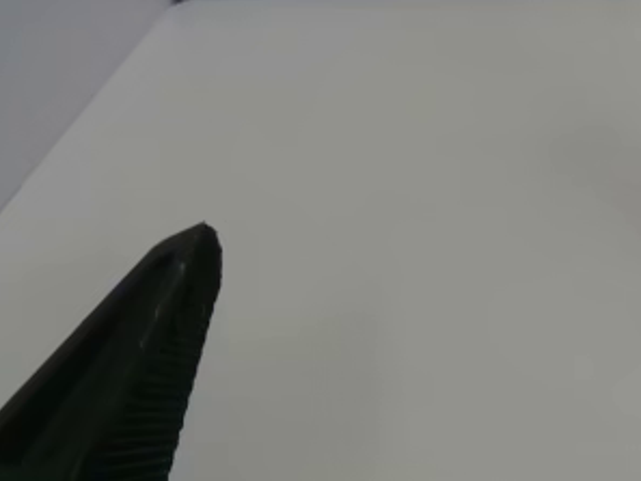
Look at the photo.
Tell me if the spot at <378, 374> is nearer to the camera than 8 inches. Nope
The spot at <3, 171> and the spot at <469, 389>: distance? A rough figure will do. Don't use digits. Twelve inches
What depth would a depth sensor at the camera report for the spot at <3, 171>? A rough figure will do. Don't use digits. Seventeen inches
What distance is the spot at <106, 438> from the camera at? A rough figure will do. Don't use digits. Three inches
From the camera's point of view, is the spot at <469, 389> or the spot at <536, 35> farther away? The spot at <536, 35>
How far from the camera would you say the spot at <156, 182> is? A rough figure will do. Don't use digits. Seventeen inches
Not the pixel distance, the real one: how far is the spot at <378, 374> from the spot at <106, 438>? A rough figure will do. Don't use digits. Nine inches
